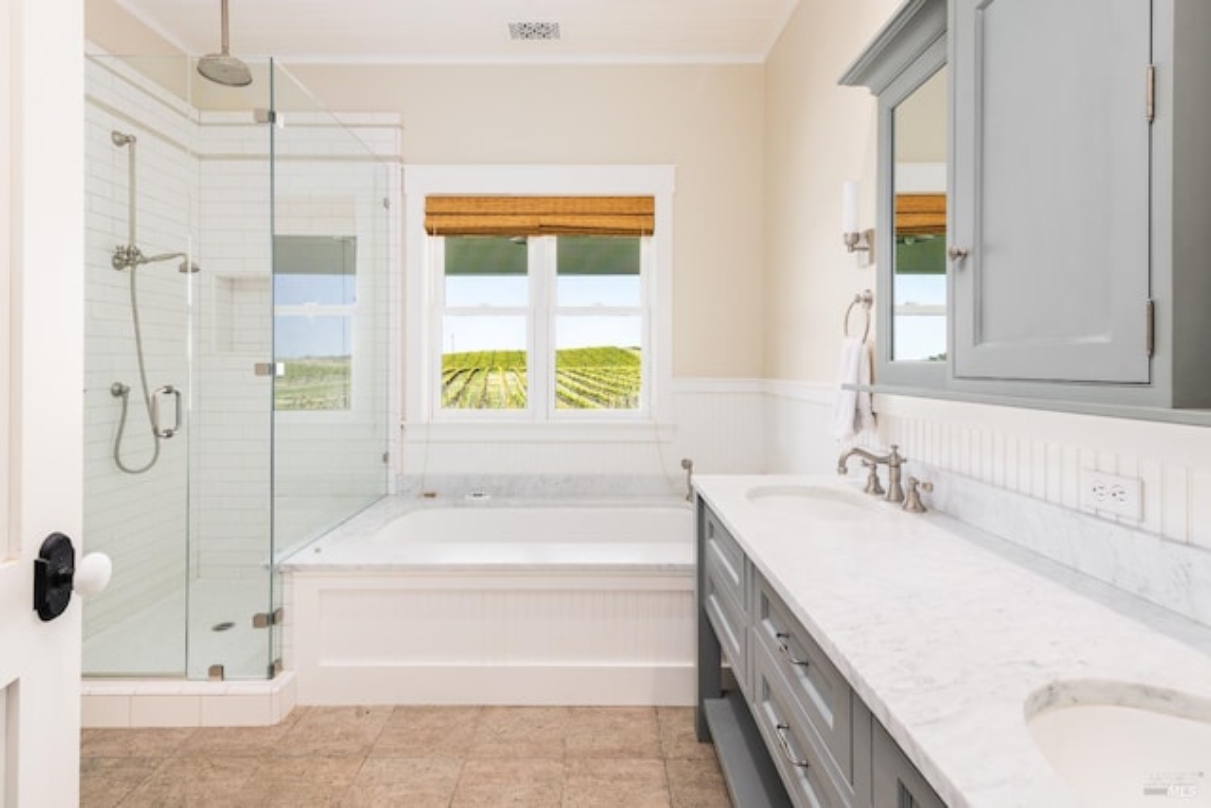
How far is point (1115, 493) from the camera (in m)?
1.247
